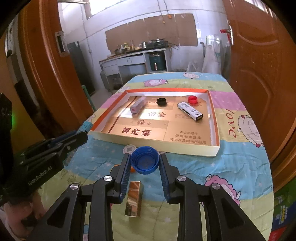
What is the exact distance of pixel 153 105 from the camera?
0.353 m

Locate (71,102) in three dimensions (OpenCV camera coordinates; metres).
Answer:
(-0.245, -0.081, 0.312)

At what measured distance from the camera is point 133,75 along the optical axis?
2027mm

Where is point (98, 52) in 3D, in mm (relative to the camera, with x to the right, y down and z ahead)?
(-1107, -1738, 2095)

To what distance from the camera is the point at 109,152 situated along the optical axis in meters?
0.248

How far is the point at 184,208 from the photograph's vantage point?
0.050 metres

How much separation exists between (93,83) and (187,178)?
3.209m

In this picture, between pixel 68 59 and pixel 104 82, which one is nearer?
pixel 68 59

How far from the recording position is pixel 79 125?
35.8 cm

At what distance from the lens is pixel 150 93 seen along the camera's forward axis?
39.8cm

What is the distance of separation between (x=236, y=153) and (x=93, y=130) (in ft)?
1.145

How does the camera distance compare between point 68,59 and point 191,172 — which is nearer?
point 191,172

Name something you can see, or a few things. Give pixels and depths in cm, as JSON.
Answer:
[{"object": "blue bottle cap", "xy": [145, 159], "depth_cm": 12.3}, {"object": "black cap", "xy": [162, 102], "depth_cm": 33.8}, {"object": "white slim box", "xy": [189, 110], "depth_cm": 27.8}, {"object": "cartoon bedsheet", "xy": [231, 166], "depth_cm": 15.7}, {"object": "white cap", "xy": [129, 148], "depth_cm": 23.0}, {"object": "red cap", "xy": [192, 100], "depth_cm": 33.6}]

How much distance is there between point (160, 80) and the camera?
1.759 feet

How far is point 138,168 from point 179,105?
0.237m

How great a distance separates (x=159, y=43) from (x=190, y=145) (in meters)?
1.651

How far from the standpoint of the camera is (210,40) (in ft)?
4.326

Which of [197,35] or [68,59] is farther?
[197,35]
